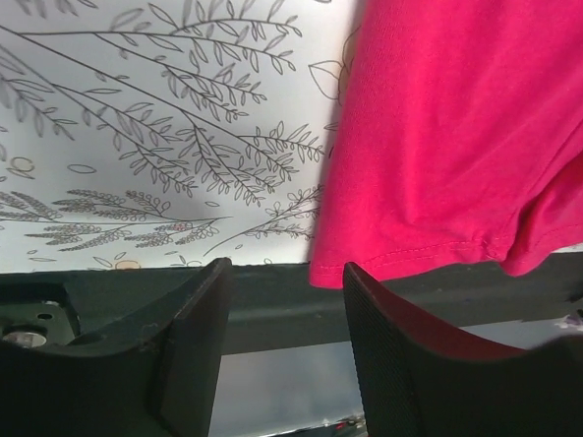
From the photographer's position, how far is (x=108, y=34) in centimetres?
9.4

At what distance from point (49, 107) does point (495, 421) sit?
4.81 inches

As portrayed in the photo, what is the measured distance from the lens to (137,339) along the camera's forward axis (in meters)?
0.070

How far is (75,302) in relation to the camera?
0.622ft

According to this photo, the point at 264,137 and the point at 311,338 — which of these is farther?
the point at 311,338

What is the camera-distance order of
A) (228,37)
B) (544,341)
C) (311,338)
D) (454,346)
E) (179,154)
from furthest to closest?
(544,341) → (311,338) → (179,154) → (228,37) → (454,346)

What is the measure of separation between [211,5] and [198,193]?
6.9 cm

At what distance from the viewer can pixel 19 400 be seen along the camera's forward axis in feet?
0.125

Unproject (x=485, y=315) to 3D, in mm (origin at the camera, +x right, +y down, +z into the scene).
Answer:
(176, 88, 350)

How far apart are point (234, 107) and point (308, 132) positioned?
0.028 m

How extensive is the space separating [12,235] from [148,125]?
0.074 meters

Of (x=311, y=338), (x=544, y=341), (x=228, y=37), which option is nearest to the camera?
(x=228, y=37)

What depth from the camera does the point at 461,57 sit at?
0.120 metres

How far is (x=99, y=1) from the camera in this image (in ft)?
0.288

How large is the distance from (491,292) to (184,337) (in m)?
0.288

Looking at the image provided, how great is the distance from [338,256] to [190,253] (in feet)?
0.229

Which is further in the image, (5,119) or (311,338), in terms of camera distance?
(311,338)

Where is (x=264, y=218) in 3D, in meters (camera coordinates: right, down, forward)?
(-0.012, 0.000, 0.167)

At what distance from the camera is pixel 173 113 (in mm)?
116

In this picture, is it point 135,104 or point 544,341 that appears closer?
point 135,104

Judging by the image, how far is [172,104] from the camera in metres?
0.113

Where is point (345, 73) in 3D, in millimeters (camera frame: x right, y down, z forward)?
(16, -44, 118)

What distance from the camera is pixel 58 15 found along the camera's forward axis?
8.8cm
